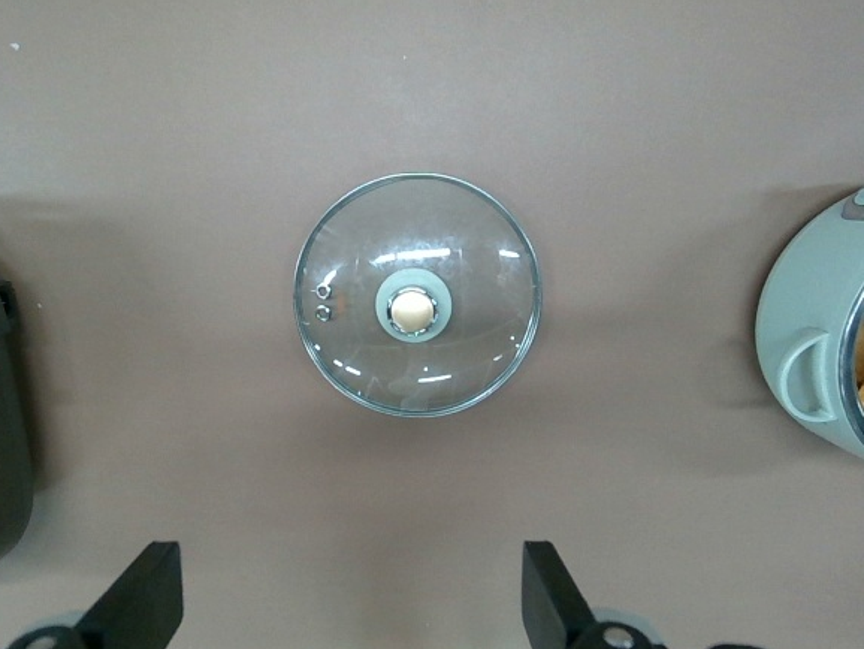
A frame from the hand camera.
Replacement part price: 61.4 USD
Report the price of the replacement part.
The replacement part costs 61.4 USD.

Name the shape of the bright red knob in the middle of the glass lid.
The knob is round, but it is cream-coloured rather than bright red.

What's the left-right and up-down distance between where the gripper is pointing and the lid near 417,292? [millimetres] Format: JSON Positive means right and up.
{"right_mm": 34, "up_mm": 69}

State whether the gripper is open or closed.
It is open.

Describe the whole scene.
A round, clear glass cover with a cream knob lies on a plain, greyish-brown surface. A pale blue-green pot with a side handle is partly visible at the right edge, and a dark object is cut off at the left edge. Two black gripper fingers reach in from the bottom.

